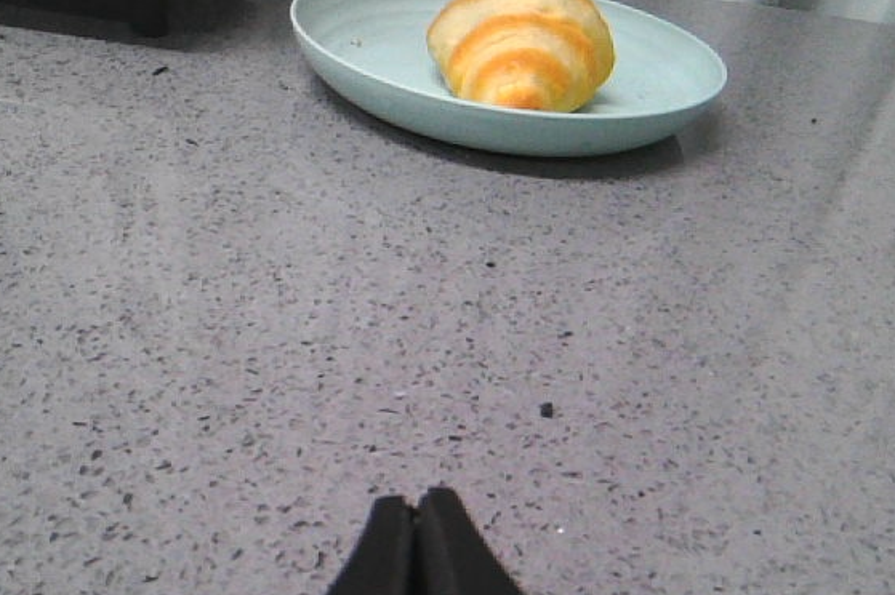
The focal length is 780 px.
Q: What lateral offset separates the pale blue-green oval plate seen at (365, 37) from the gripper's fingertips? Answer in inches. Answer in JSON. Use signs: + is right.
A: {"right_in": -0.9}
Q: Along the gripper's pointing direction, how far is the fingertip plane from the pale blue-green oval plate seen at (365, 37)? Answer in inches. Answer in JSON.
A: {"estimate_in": 13.2}
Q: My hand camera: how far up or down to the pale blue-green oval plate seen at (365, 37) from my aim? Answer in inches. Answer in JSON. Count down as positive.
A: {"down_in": -2.9}
